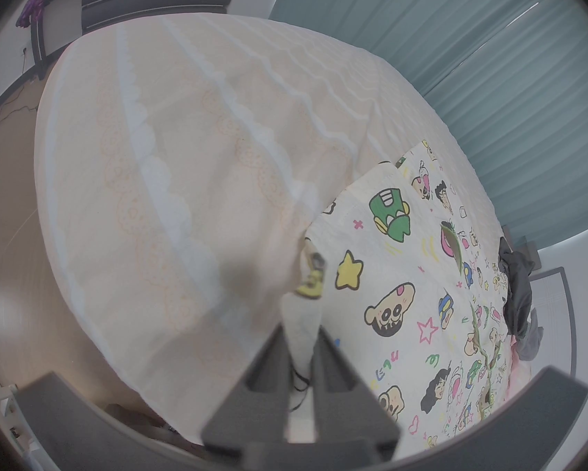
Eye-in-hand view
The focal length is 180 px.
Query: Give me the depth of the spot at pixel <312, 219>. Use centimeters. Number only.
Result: 11.4
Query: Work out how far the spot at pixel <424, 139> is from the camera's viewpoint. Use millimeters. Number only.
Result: 336
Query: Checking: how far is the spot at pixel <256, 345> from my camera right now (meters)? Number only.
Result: 0.082
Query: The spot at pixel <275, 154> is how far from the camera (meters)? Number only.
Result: 0.119
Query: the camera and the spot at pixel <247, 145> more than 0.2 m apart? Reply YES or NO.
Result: NO
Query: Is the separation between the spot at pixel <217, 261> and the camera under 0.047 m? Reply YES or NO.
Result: NO
